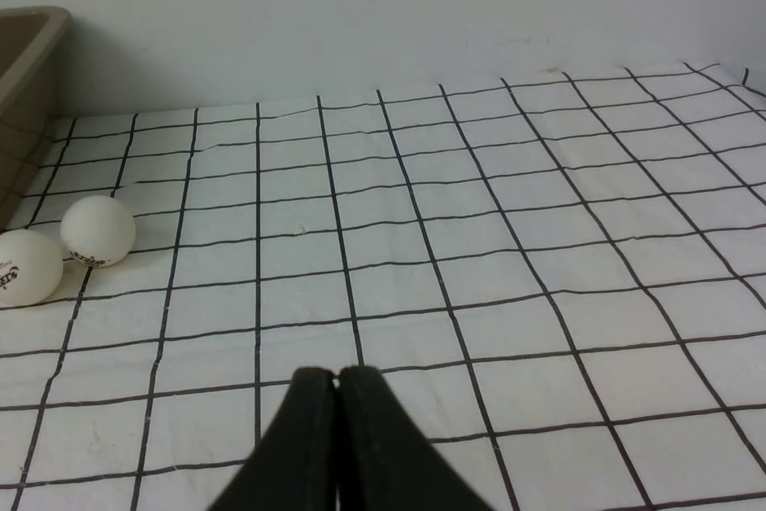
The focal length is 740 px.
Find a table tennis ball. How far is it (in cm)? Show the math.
Pixel: (96, 220)
Edges: (72, 256), (124, 204)
Size in pixels = sqrt((124 - 72)**2 + (256 - 204)**2) = 74 px
True size ~ 3.9 cm
Distance from the camera = focal length * true size / size in pixels = 740 * 3.9 / 74 = 39.0 cm
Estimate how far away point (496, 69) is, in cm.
57.7
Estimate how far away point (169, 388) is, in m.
0.34
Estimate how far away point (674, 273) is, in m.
0.37
